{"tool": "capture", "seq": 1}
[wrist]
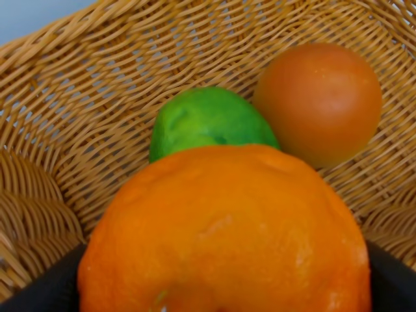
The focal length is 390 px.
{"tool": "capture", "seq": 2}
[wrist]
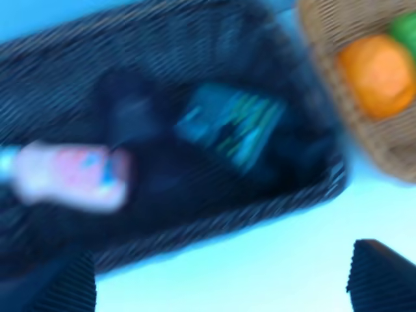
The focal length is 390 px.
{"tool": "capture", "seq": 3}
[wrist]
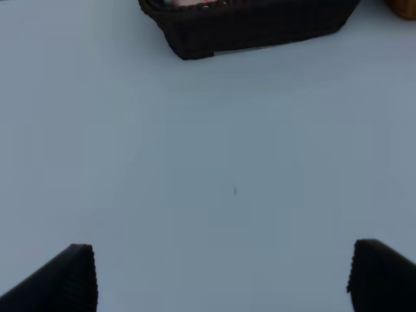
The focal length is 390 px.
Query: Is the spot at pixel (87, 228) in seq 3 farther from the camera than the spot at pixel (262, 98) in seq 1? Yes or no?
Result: Yes
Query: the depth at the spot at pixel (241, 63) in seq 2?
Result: 38.6 cm
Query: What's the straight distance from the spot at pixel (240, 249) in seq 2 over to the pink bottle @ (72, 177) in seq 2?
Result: 16.9 cm
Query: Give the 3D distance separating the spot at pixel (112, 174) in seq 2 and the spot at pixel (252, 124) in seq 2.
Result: 12.9 cm
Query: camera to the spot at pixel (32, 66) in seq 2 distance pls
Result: 34.6 cm
